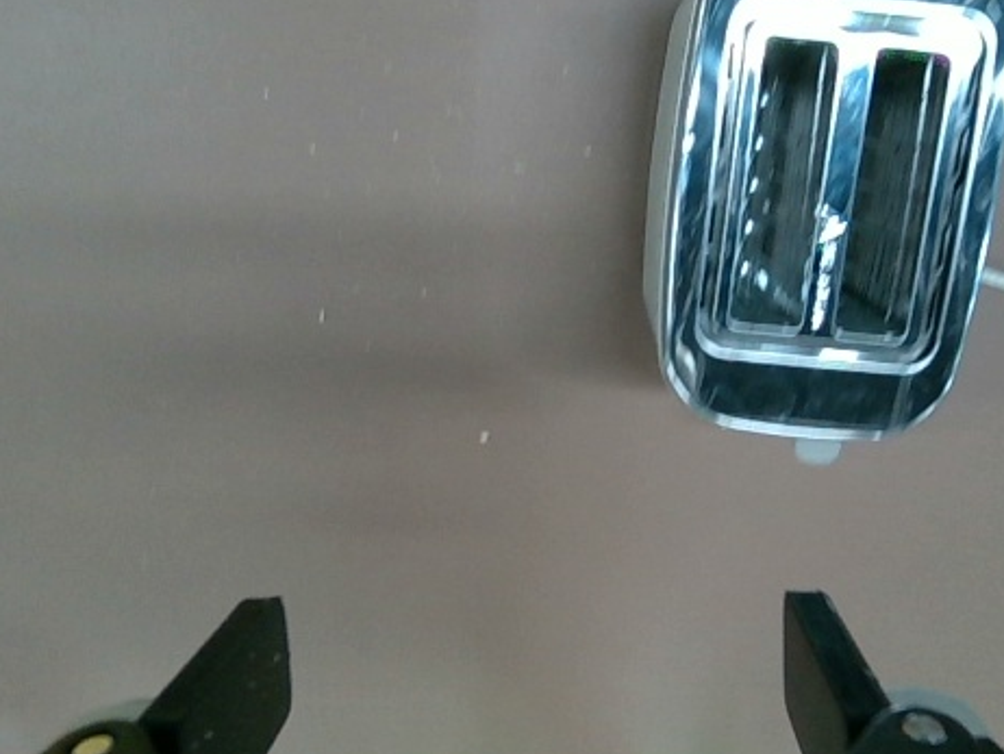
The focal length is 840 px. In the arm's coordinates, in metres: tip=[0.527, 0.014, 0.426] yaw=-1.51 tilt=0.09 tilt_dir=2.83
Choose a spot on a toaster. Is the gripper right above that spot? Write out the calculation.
Toaster: pixel (831, 268)
Going straight down, the gripper lands at: (591, 264)
Gap right in the image ~ 0.121 m
Gap up in the image ~ 0.024 m
Image right, in the arm's axes = (cos(yaw), sin(yaw)) = (cos(-1.51), sin(-1.51)) = (0.061, -0.998)
Image up, in the arm's axes = (-sin(yaw), cos(yaw)) = (0.998, 0.061)
Move = gap right * image right + gap up * image up = 0.121 * (0.061, -0.998) + 0.024 * (0.998, 0.061) = (0.031, -0.119) m
Target = tip + move = (0.527, 0.014) + (0.031, -0.119) = (0.558, -0.105) m
Distance to move = sqrt(0.031**2 + (-0.119)**2) = 0.123 m
Lined up (within 0.02 m)? 0.123 >= 0.02, so no
